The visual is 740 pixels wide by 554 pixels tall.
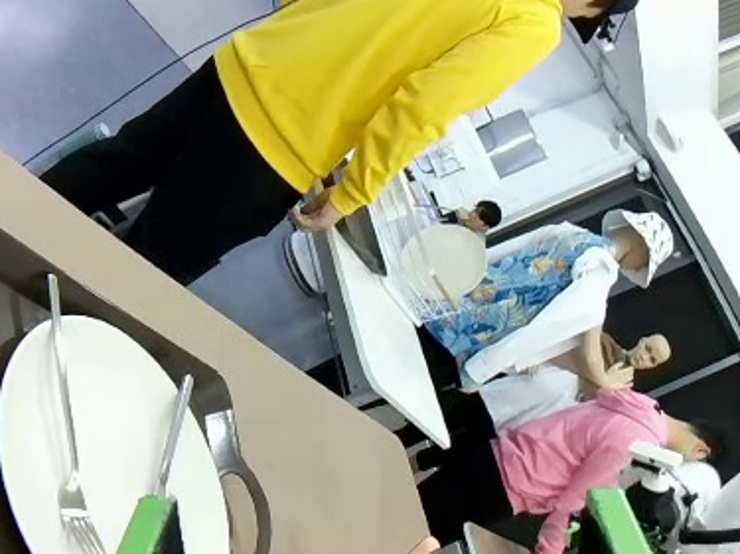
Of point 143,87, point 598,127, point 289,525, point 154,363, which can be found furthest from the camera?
point 598,127

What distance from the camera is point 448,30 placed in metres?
1.218

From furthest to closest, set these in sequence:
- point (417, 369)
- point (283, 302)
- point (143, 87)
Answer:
point (283, 302) > point (143, 87) > point (417, 369)

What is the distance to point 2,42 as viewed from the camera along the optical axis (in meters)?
2.018

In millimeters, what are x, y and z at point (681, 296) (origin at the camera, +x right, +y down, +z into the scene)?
(1764, 99, 3801)

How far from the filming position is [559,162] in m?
4.379

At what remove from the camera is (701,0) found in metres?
3.221

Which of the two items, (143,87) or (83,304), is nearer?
(83,304)

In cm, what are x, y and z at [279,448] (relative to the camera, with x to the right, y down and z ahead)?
(-10.5, 19.8, 80.9)

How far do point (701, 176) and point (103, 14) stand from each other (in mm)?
3271

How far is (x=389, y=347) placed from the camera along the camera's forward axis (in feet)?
5.326

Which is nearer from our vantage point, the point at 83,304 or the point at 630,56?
the point at 83,304

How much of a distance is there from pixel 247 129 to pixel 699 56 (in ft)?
10.384

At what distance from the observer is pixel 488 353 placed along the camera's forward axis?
7.785 feet

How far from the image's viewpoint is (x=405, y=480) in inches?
48.67

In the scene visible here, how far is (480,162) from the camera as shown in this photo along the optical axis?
4540mm

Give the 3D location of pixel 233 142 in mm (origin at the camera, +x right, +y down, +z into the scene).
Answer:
(-257, -255, 1328)

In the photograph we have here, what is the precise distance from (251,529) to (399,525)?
49.3cm

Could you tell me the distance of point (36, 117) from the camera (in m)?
2.061

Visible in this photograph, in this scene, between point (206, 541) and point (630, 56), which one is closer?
point (206, 541)

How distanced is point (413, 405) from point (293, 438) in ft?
2.519

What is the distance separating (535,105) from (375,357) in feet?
11.709

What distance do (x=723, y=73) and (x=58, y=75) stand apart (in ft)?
11.709
